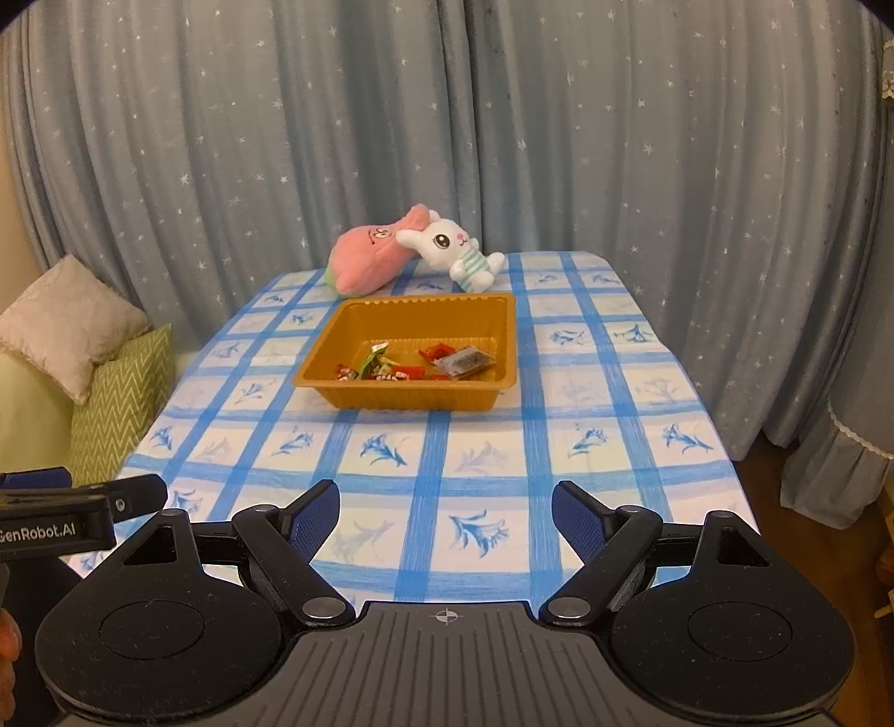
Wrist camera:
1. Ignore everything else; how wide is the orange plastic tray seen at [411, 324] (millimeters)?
About 273 mm across.
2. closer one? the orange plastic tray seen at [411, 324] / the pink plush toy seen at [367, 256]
The orange plastic tray, by the look of it.
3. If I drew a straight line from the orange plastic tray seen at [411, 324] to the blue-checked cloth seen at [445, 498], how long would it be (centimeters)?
~31.4 cm
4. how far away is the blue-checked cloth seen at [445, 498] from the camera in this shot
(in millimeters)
It's 413 mm away.
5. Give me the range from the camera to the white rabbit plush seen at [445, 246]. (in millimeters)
About 704 mm from the camera.
